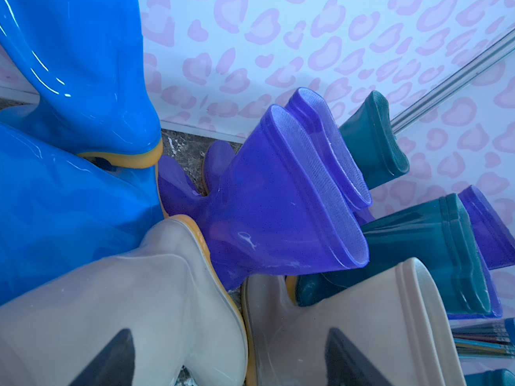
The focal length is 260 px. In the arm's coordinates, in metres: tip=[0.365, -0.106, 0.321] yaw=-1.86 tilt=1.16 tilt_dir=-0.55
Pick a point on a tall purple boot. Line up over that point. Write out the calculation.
Tall purple boot: at (277, 223)
Going straight down, the gripper lands at: (143, 364)
Offset right in the image ≈ 0.114 m
Offset up in the image ≈ 0.121 m
Image right, in the arm's axes = (cos(yaw), sin(yaw)) = (cos(-1.86), sin(-1.86)) = (-0.285, -0.958)
Image up, in the arm's axes = (-sin(yaw), cos(yaw)) = (0.958, -0.285)
Move = offset right * image right + offset up * image up = 0.114 * (-0.285, -0.958) + 0.121 * (0.958, -0.285) = (0.083, -0.144) m
New position = tip + move = (0.365, -0.106) + (0.083, -0.144) = (0.448, -0.250) m
Distance to move = sqrt(0.083^2 + (-0.144)^2) = 0.166 m
Lined up before the move (within 0.02 m)? 0.166 >= 0.02, so no
